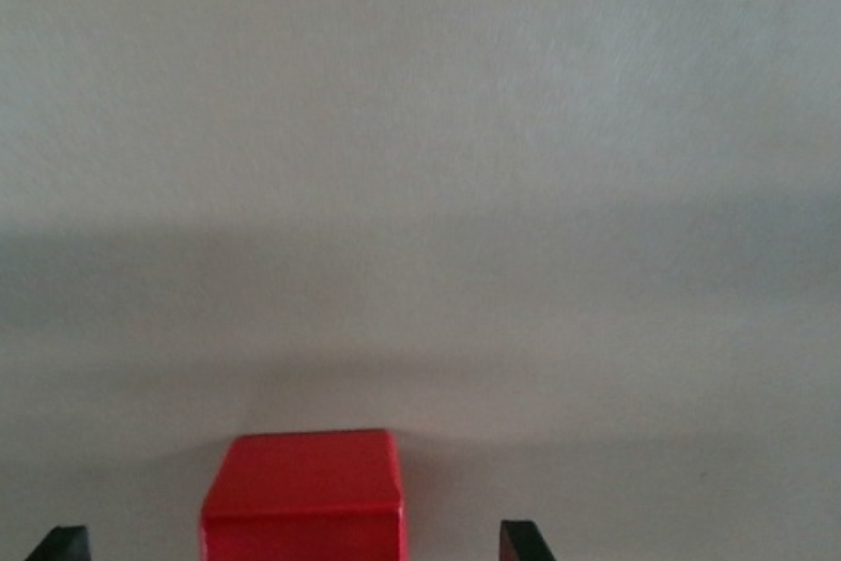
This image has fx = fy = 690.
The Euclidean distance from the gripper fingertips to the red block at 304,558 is 0.5 centimeters.
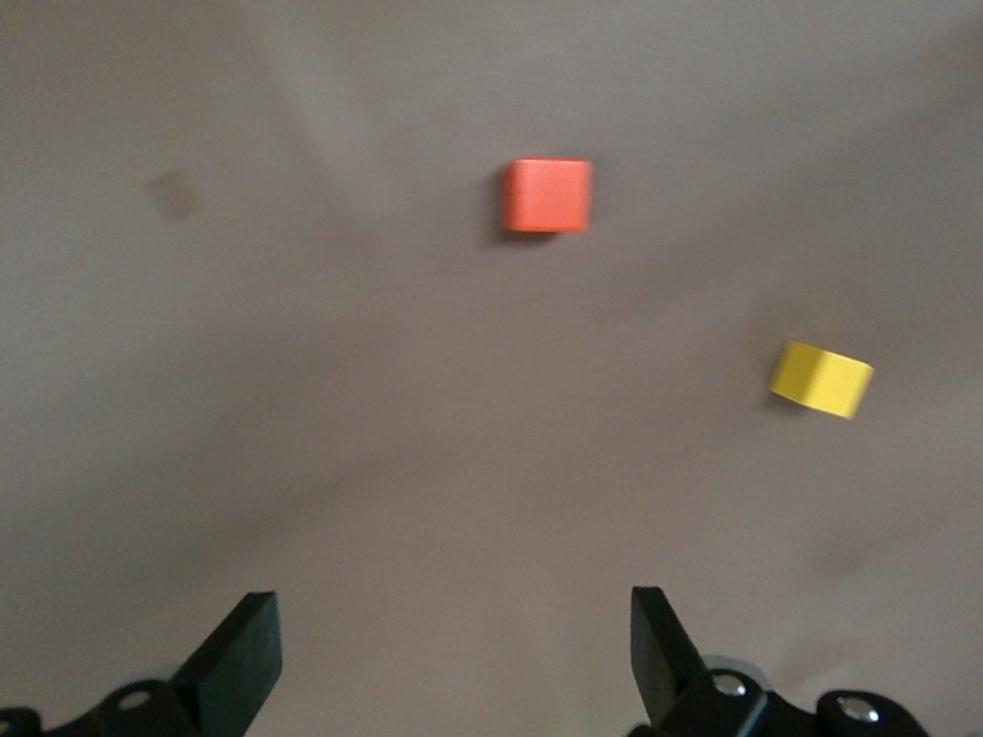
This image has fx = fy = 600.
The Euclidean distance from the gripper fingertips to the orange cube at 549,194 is 32.2 centimeters.
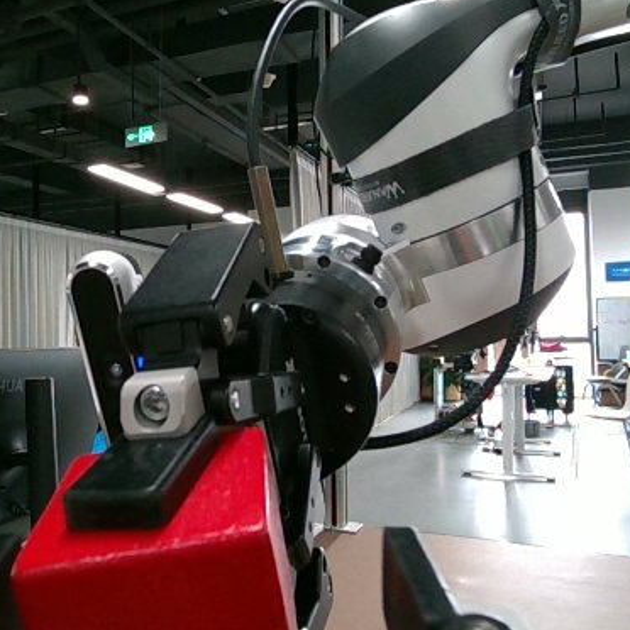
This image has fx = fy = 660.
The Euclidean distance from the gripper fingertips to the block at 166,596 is 4.9 centimeters.
